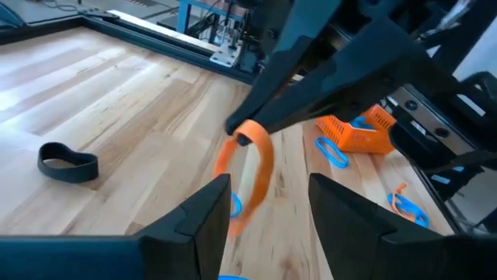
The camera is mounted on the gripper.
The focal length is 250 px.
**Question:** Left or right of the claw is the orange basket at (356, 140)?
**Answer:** right

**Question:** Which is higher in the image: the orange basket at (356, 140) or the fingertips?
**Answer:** the orange basket at (356, 140)

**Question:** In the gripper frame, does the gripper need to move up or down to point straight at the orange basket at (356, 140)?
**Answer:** down

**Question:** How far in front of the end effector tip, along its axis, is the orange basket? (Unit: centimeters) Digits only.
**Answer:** 30.3

